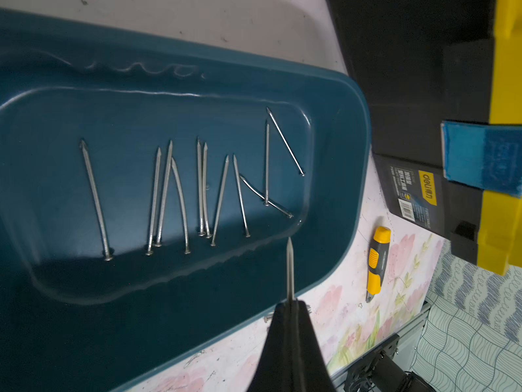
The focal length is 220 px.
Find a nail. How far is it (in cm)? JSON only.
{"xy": [82, 143], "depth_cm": 13.0}
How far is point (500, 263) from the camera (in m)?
0.246
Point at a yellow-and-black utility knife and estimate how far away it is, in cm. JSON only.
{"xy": [380, 243], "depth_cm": 35.4}
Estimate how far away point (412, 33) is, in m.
0.160
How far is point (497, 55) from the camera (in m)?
0.128
